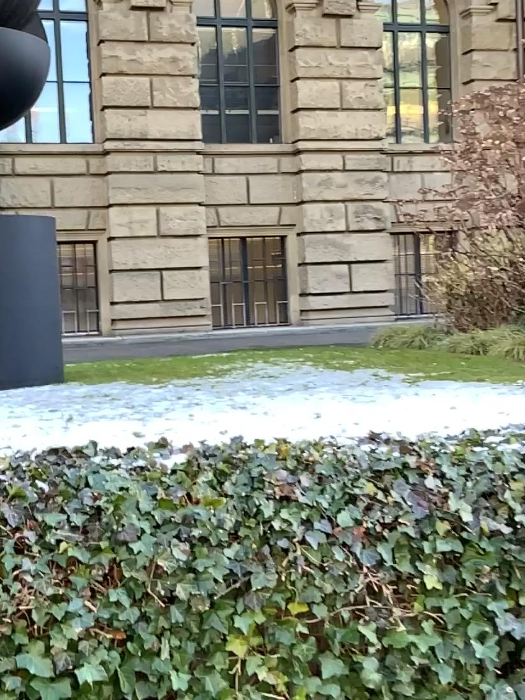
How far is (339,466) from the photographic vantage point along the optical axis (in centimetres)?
292

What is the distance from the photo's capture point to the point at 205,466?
9.20 feet

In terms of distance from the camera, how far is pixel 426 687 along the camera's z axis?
267 centimetres

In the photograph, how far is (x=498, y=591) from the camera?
9.14 feet

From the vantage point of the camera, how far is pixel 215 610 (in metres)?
2.51

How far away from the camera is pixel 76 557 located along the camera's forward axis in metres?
2.46

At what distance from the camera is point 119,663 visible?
2412mm

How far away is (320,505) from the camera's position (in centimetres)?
272

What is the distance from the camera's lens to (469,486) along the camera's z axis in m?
2.94
